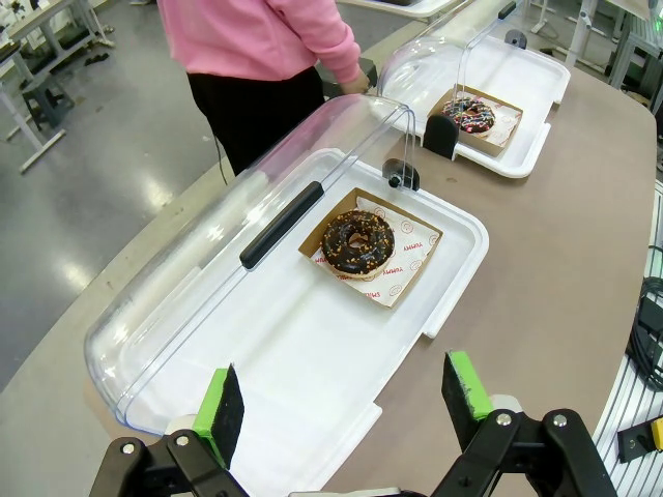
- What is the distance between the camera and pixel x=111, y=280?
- 163 centimetres
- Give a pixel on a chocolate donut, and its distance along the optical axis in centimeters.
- x=357, y=243, 48 centimetres
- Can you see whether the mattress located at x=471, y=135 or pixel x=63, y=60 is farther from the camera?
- can't see any mattress
